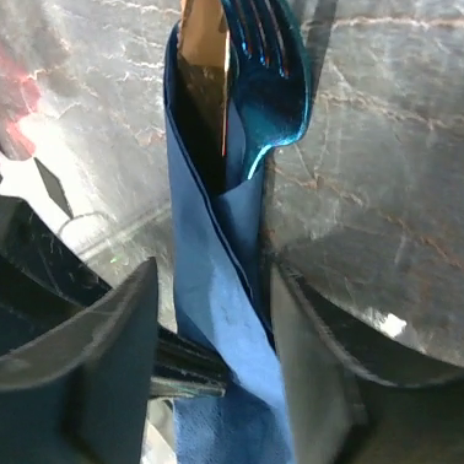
(1) The gripper must shift which way to line up with the shiny blue fork at (270, 98), left or right?
Solution: right
(2) What distance is the blue paper napkin at (235, 436) from the robot's fingertips? Use mm.
Solution: approximately 102 mm
(3) Forward gap along the approach axis between gripper tips and the shiny blue fork at (270, 98)? Use mm.
Solution: approximately 10 mm
